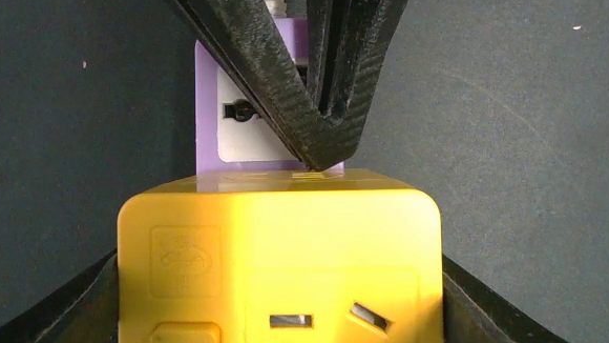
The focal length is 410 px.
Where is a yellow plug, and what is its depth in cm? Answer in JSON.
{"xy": [276, 274], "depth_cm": 7.8}
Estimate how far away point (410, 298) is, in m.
0.076
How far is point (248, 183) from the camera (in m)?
0.094
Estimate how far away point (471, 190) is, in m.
0.161
